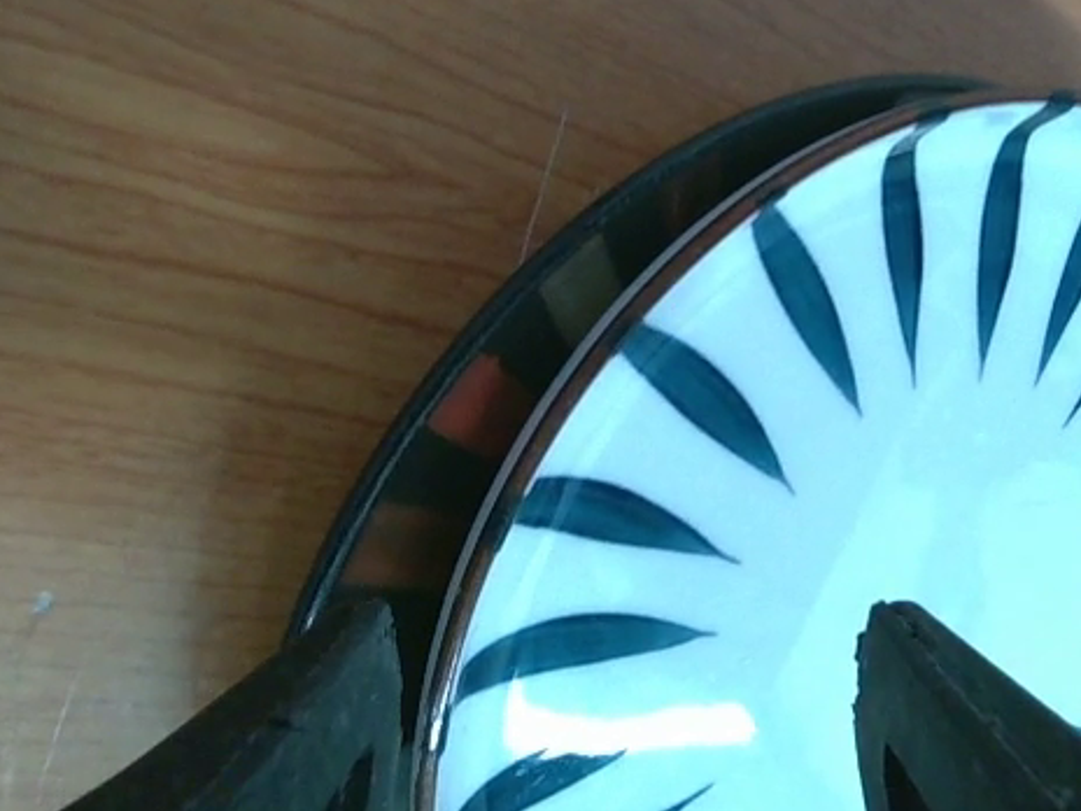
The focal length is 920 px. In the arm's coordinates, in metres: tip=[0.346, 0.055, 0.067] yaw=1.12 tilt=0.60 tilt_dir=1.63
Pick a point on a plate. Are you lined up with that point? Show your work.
Plate: at (979, 369)
Spot straight below the gripper: (515, 560)
Error right in the image: about 0.092 m
Error up in the image: about 0.016 m
Image right, in the arm's axes = (cos(yaw), sin(yaw)) = (cos(1.12), sin(1.12)) = (0.436, 0.900)
Image up, in the arm's axes = (-sin(yaw), cos(yaw)) = (-0.900, 0.436)
Move = error right * image right + error up * image up = 0.092 * (0.436, 0.900) + 0.016 * (-0.900, 0.436) = (0.026, 0.090) m
New position = tip + move = (0.346, 0.055) + (0.026, 0.090) = (0.372, 0.145) m
Length of the move = sqrt(0.026^2 + 0.090^2) = 0.094 m
Lined up (within 0.02 m)? 0.094 >= 0.02, so no
